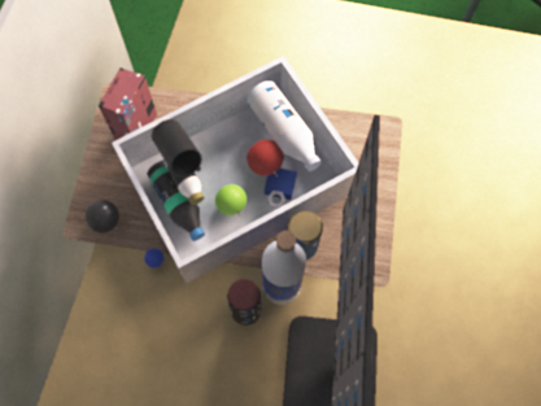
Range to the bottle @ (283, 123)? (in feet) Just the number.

4.1

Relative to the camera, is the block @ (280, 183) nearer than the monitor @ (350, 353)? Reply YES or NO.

NO

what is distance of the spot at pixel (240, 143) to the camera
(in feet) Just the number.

4.5

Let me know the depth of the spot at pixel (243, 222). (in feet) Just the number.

4.3

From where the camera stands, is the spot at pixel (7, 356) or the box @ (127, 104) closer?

box @ (127, 104)

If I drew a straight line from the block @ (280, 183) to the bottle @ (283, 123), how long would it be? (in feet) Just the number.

0.4

